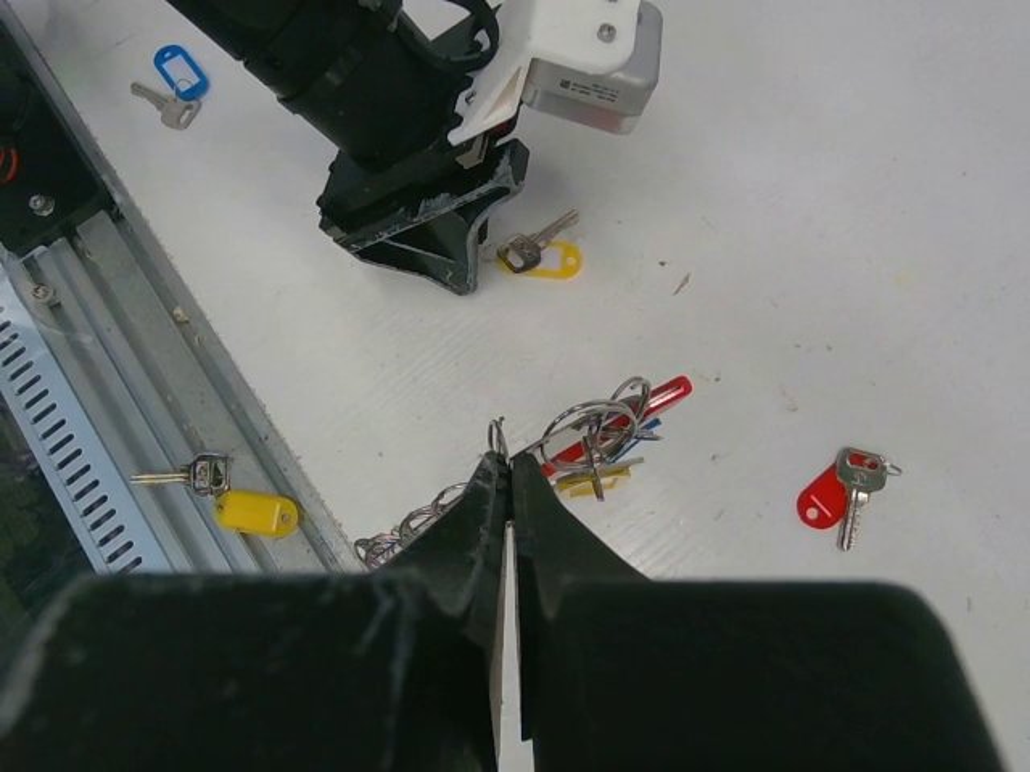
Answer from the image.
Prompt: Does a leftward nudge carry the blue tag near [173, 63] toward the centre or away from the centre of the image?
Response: Away from the centre.

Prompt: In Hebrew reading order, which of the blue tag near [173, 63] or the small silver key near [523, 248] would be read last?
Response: The blue tag.

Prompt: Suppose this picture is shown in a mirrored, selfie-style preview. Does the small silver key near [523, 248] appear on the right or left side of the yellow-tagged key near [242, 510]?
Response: Left.

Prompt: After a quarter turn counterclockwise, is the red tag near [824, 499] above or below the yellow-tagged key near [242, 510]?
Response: Above.

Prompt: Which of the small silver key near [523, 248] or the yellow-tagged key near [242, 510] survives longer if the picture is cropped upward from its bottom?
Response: The small silver key.

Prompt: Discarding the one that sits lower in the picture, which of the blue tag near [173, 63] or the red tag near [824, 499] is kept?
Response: The blue tag.

